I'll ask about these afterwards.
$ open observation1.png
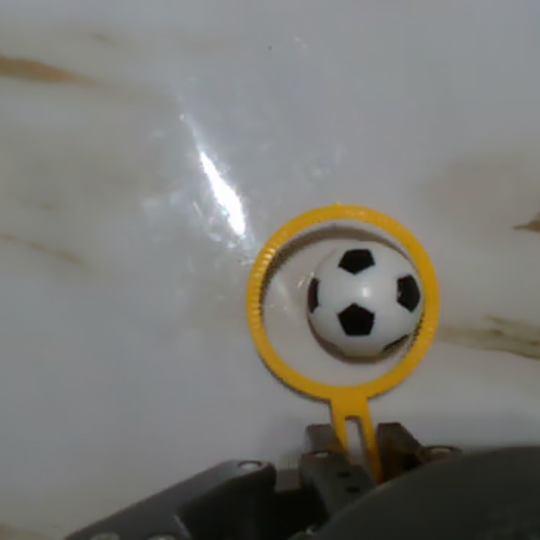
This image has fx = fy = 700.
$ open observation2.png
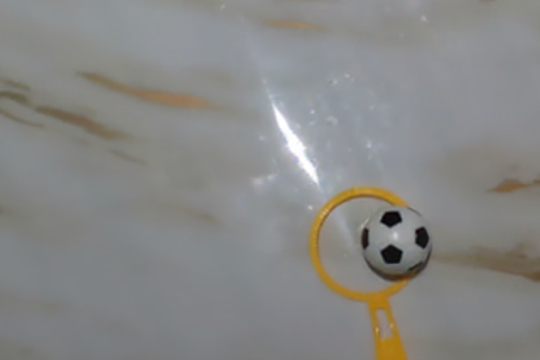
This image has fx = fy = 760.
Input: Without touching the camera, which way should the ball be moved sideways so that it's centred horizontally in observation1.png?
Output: left
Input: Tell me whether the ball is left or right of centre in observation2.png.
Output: right
